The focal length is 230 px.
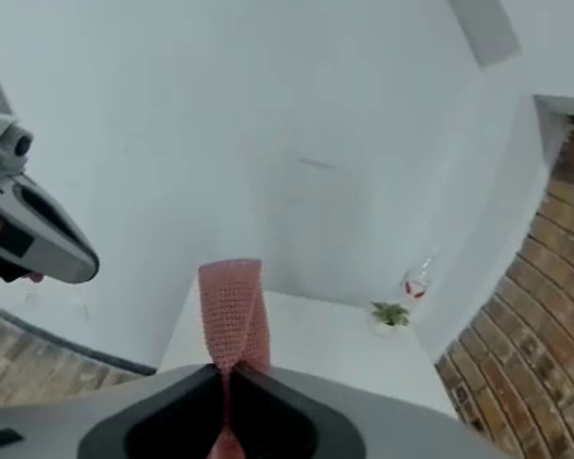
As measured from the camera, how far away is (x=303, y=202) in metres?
0.589

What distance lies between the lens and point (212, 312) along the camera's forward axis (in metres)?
0.105

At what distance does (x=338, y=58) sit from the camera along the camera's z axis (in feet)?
1.568

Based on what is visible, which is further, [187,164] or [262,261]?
[262,261]

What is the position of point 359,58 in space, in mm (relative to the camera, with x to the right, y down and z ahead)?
(184, -389, 482)

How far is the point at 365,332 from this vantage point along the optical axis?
0.537 meters

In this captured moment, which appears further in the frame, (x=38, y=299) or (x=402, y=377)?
(x=38, y=299)

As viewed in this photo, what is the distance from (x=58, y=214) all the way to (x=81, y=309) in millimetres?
862

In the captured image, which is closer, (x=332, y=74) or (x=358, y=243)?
(x=332, y=74)

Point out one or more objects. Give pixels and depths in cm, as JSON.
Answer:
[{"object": "cloth", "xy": [232, 311], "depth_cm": 10.7}]

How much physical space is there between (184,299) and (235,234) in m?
0.288

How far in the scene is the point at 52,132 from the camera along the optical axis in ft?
1.368

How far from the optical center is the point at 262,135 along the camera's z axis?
522 millimetres

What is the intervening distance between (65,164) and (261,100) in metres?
0.575

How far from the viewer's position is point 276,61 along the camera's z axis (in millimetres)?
466

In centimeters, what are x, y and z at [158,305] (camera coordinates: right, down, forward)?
(-42.3, 25.5, 65.6)

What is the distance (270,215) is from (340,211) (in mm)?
179

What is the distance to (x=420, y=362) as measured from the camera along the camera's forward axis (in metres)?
0.491
